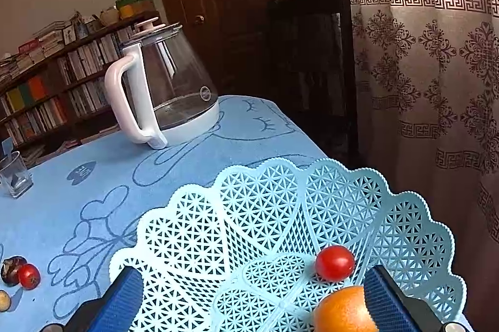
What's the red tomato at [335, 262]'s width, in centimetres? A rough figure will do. 3
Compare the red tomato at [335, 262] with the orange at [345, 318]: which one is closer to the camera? orange
